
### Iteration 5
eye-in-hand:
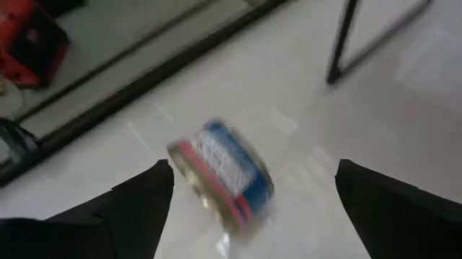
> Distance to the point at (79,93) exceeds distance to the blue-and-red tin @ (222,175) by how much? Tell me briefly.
The point at (79,93) sits 56.1 inches further back.
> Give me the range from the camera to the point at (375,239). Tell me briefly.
Approximately 3.2 inches.

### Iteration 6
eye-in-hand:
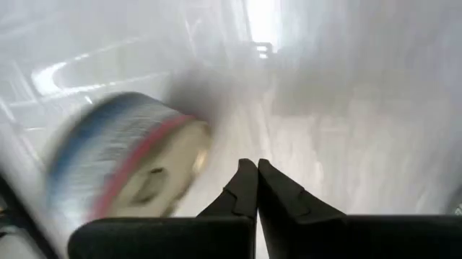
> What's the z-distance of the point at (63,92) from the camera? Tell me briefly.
It's roughly 7.3 inches from the lens.
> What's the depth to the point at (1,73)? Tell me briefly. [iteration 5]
Its depth is about 58.4 inches.

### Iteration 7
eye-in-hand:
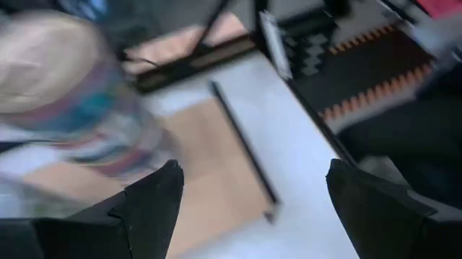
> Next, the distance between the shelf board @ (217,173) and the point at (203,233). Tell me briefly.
About 3.0 inches, straight-line.
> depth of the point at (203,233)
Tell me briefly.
Its depth is about 10.9 inches.
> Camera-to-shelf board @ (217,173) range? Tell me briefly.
Its depth is about 12.3 inches.
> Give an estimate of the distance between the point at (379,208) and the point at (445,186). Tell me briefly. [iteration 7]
I get 32.8 inches.
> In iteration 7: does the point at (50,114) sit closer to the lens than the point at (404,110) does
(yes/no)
yes
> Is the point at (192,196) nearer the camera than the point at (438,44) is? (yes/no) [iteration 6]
no
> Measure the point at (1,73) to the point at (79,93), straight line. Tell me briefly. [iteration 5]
~18.2 inches
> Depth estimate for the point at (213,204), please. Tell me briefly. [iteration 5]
It's 5.2 inches away.
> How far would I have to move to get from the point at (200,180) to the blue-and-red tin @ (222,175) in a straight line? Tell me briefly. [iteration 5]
Approximately 0.5 inches.
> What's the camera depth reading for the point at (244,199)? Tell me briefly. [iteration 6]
It's about 2.7 inches away.
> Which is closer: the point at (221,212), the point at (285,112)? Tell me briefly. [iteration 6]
The point at (221,212) is nearer the lens.
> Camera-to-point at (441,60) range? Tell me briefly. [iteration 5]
I'd say 10.8 inches.
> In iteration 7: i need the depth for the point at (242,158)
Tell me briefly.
Estimated at 12.5 inches.
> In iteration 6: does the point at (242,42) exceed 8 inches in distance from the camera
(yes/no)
no
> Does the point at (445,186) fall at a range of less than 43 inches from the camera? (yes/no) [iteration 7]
yes
